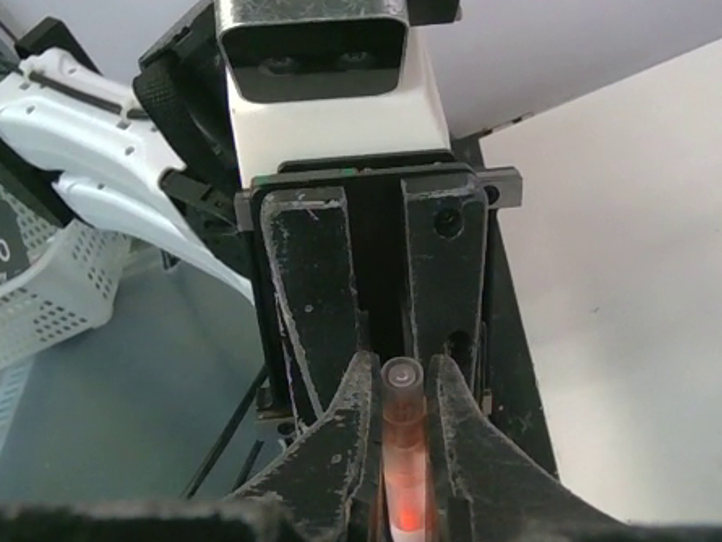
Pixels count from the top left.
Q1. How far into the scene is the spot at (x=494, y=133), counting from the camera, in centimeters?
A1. About 56.9 centimeters

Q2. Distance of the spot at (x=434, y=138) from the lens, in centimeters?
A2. About 18.9 centimeters

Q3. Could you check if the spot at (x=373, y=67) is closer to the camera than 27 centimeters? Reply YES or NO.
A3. YES

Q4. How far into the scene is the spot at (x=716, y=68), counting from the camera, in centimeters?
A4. About 49.3 centimeters

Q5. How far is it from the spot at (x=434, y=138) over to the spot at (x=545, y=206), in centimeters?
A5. About 32.6 centimeters

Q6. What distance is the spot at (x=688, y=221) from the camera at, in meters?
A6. About 0.427 meters

